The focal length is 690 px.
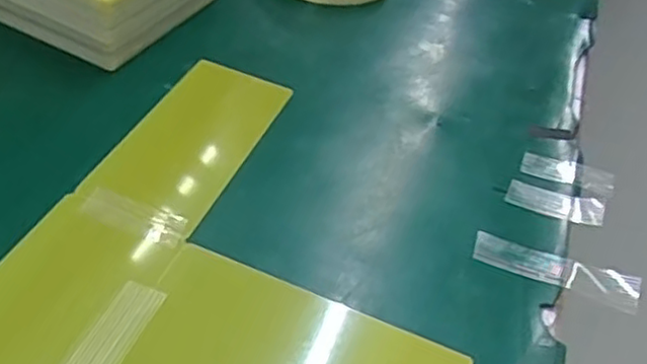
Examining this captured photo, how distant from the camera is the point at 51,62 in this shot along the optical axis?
0.422 meters

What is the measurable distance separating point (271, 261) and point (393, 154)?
11.3 centimetres

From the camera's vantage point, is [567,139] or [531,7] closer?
[567,139]

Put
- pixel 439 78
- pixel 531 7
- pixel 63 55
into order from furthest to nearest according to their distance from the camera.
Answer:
pixel 531 7 → pixel 439 78 → pixel 63 55

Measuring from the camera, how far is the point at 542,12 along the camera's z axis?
55.7 centimetres

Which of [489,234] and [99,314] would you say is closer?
[99,314]

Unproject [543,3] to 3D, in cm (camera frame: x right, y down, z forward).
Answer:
(17.7, -14.5, 56.9)

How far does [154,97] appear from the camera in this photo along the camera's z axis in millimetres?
418

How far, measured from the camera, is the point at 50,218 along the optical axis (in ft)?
1.079

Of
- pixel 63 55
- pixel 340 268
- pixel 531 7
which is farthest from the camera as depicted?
pixel 531 7

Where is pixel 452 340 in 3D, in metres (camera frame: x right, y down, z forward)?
(0.058, 0.071, 0.319)

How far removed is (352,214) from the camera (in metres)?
0.367

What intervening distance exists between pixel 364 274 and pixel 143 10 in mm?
215

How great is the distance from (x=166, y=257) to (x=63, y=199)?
64 mm

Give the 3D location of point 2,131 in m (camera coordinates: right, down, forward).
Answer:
(-0.180, -0.028, 0.374)

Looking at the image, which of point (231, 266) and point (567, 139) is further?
point (567, 139)

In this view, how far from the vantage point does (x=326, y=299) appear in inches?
12.72

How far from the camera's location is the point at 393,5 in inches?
21.45

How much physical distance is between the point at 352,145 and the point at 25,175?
18.2 cm

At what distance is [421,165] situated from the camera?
402 millimetres

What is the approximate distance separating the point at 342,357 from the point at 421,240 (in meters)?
0.088

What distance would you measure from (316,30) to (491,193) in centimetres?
17.7

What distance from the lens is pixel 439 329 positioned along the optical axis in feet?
1.061
